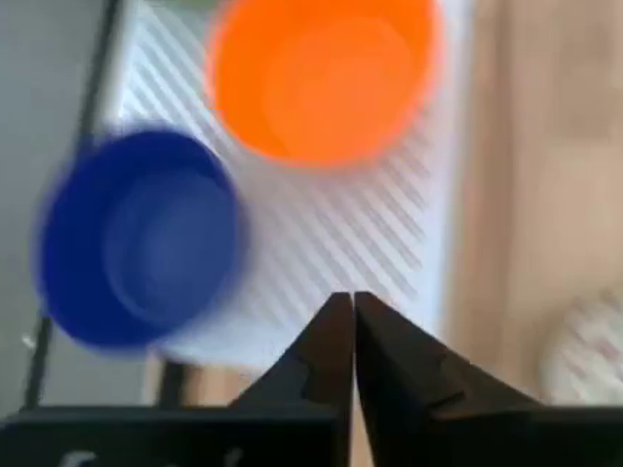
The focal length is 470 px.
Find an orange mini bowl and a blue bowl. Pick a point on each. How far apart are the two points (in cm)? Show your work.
Orange mini bowl: pixel (323, 52), depth ≈ 27.1 cm
Blue bowl: pixel (142, 232), depth ≈ 28.7 cm
Difference across the image ≈ 15.2 cm
Depth difference = 28.7 - 27.1 = 1.6 cm
Total distance = sqrt(difference across the image^2 + depth difference^2) = sqrt(15.2^2 + 1.6^2) = 15.3 cm
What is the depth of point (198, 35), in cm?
30.2
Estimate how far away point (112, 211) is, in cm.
28.9
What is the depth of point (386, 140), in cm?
25.1
